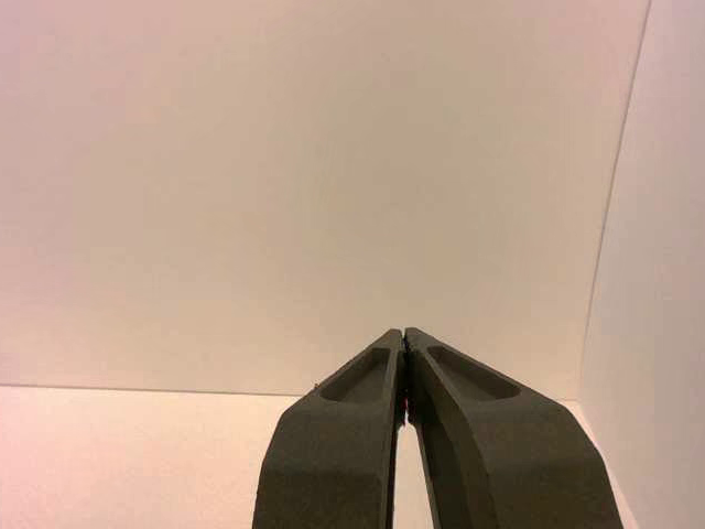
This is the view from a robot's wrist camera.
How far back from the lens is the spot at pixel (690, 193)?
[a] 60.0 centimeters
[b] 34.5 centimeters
b
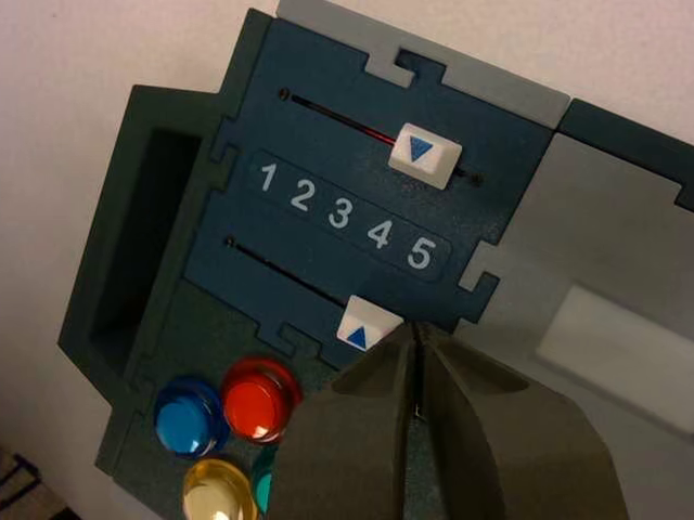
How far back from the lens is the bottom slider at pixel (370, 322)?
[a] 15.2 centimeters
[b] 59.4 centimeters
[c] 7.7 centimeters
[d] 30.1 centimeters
a
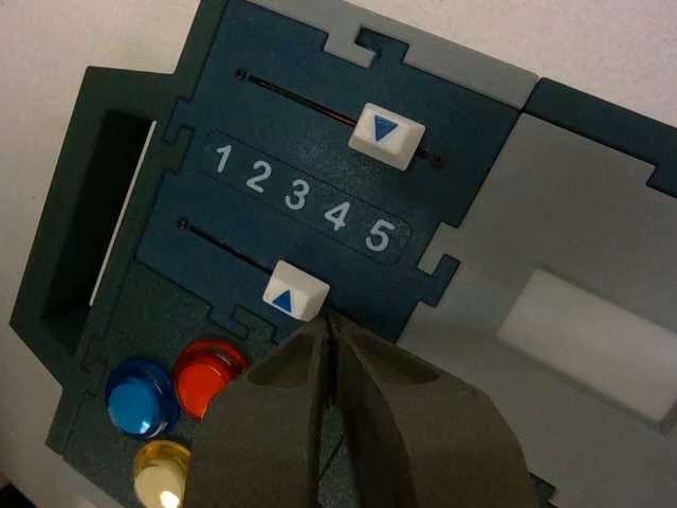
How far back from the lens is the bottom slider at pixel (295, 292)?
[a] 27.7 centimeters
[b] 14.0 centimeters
b
